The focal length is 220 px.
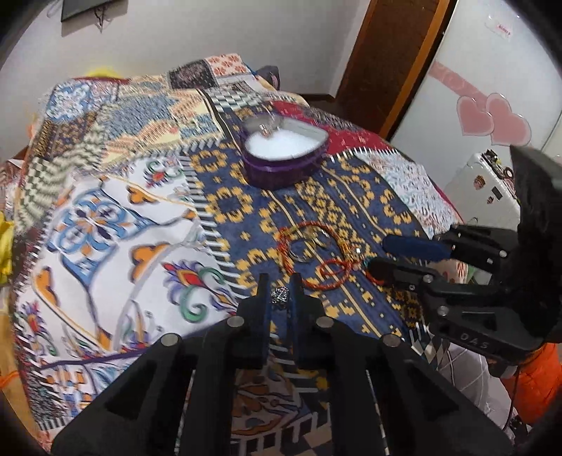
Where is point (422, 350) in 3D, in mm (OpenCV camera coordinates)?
(104, 91, 114)

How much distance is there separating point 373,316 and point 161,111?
0.362 m

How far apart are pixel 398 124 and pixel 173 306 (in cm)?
131.1

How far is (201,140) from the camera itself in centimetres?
24.0

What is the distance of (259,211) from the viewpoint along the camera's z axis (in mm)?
185

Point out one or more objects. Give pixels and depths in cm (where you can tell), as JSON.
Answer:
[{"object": "wooden door", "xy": [393, 59], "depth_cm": 118.5}, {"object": "purple heart-shaped box", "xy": [285, 158], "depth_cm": 18.0}, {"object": "red cord bracelet", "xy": [316, 256]}, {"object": "small silver ornament", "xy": [280, 295], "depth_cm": 12.5}]

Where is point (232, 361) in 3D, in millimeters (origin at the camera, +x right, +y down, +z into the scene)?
(-17, 48, 64)

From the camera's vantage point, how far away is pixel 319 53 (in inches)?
56.61

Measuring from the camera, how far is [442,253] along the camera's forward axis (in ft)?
0.427

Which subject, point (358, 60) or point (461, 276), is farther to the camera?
point (358, 60)

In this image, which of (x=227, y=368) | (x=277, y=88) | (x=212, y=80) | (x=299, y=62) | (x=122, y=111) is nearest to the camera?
(x=227, y=368)

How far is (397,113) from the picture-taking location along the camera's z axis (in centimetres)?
94.0

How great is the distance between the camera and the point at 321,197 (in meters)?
0.203

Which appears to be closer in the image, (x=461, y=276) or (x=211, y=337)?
(x=211, y=337)

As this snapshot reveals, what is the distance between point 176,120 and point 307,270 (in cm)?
26.5

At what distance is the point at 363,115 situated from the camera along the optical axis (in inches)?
67.72

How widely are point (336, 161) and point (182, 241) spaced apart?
187mm

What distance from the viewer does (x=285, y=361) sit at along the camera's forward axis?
0.101m
